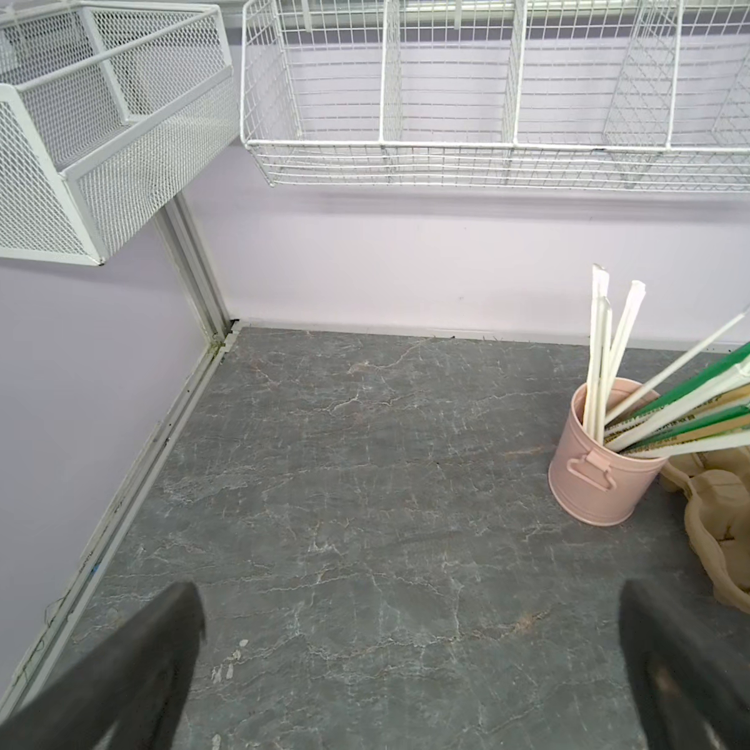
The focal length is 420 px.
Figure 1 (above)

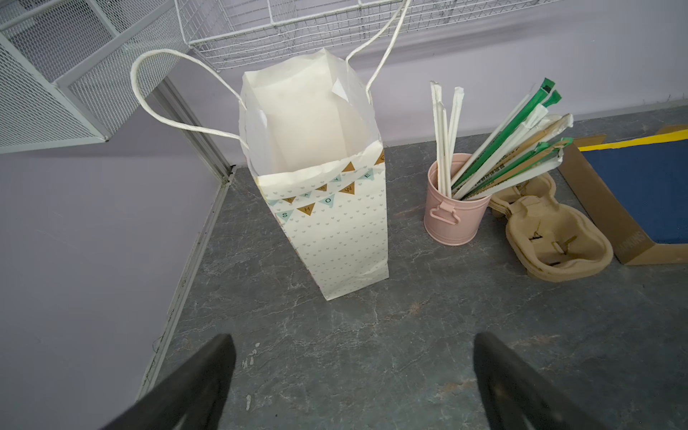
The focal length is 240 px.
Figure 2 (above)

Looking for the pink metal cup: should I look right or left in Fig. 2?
Right.
